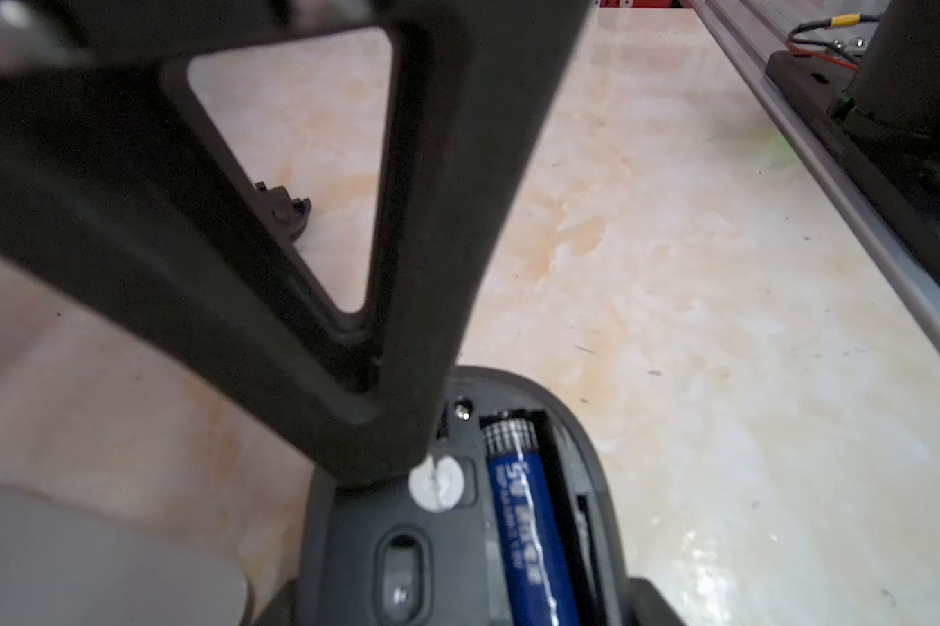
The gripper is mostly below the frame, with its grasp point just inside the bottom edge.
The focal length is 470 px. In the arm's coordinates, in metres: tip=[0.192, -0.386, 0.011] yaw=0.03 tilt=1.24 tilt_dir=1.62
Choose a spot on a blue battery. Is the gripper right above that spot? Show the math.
Blue battery: pixel (525, 547)
Spot straight below the gripper: (464, 609)
Offset right in the image ≈ 0.011 m
Offset up in the image ≈ 0.002 m
Image right, in the arm's axes = (cos(yaw), sin(yaw)) = (cos(0.03), sin(0.03)) = (1.000, 0.030)
Image up, in the arm's axes = (-sin(yaw), cos(yaw)) = (-0.030, 1.000)
Move = offset right × image right + offset up × image up = 0.011 × (1.000, 0.030) + 0.002 × (-0.030, 1.000) = (0.011, 0.002) m
Target = tip + move = (0.192, -0.386) + (0.011, 0.002) = (0.203, -0.384) m
Distance to move = √(0.011² + 0.002²) = 0.011 m
Lined up (within 0.02 m)? 0.011 < 0.02, so yes
